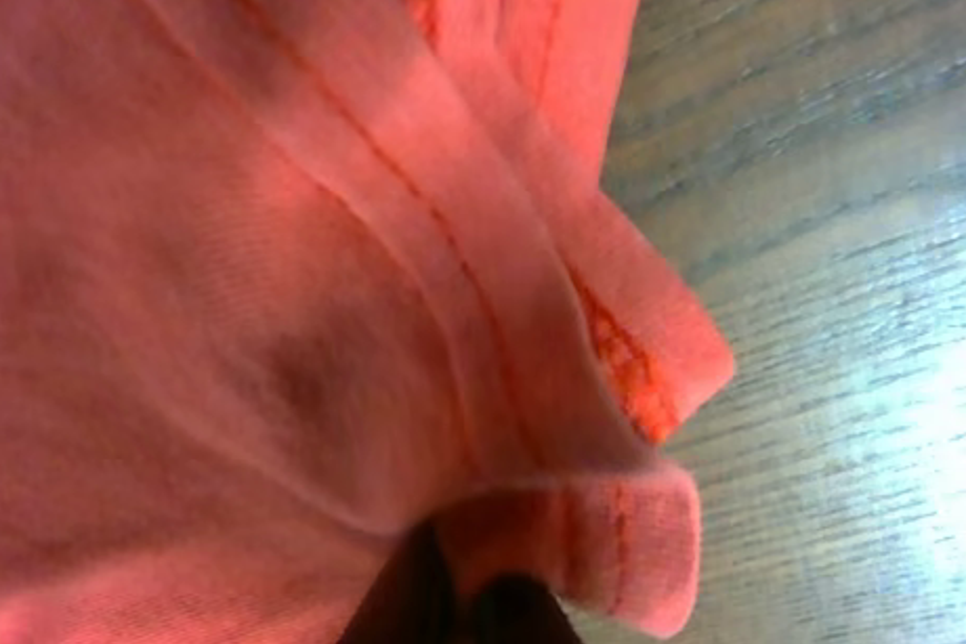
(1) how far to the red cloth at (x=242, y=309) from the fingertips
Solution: 0.044 m.
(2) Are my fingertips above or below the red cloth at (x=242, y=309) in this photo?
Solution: Below.
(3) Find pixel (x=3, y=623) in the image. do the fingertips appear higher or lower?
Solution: Higher.
